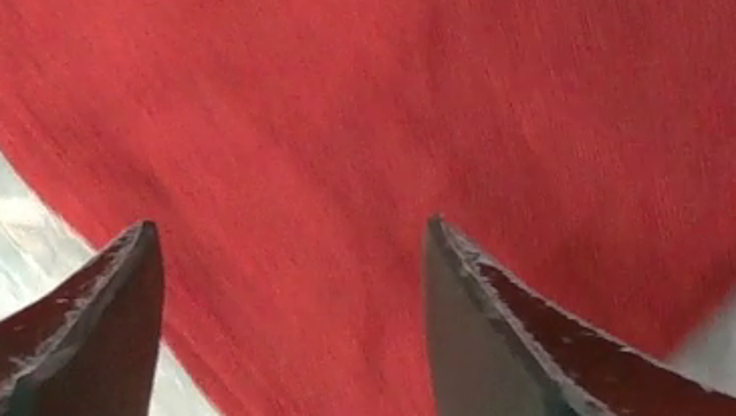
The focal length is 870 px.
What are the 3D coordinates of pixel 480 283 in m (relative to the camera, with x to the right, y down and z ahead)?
(0.014, 0.010, 0.115)

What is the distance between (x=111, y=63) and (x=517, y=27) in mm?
113

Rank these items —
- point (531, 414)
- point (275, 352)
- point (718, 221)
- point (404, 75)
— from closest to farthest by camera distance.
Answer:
point (531, 414) < point (718, 221) < point (404, 75) < point (275, 352)

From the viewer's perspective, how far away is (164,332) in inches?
9.05

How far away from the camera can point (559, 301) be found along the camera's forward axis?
0.599 feet

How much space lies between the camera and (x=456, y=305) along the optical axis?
11.5 cm

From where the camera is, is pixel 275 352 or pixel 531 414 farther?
pixel 275 352

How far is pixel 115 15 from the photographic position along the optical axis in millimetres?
230

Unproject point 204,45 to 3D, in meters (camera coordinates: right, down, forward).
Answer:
(-0.042, -0.041, 0.217)

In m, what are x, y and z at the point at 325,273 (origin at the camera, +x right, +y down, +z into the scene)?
(-0.010, 0.015, 0.207)

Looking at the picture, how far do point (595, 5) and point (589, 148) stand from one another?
0.093 ft

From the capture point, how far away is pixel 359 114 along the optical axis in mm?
199

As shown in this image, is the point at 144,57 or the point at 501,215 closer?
the point at 501,215

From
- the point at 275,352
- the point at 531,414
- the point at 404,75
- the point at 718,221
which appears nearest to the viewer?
the point at 531,414

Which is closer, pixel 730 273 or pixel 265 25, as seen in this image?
pixel 730 273

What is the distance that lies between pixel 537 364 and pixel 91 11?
0.19 metres

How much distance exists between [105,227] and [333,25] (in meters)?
0.09

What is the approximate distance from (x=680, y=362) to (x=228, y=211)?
0.355ft

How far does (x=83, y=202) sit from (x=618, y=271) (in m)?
0.14

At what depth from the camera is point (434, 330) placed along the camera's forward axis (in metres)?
0.14

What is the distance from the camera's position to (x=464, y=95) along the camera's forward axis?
188 millimetres

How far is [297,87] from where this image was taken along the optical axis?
0.21m

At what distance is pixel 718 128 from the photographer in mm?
165
